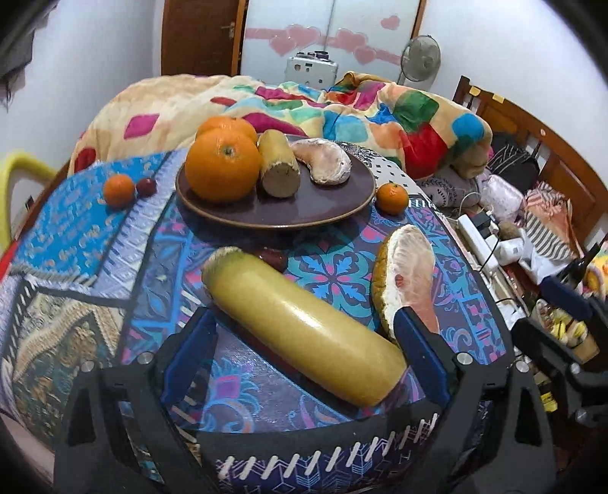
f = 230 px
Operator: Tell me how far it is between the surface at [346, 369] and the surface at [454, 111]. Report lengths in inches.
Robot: 26.7 in
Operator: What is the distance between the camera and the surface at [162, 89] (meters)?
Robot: 0.498 m
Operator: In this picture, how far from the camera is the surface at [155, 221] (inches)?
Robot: 6.7 in
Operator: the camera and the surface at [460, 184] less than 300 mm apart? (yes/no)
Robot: No
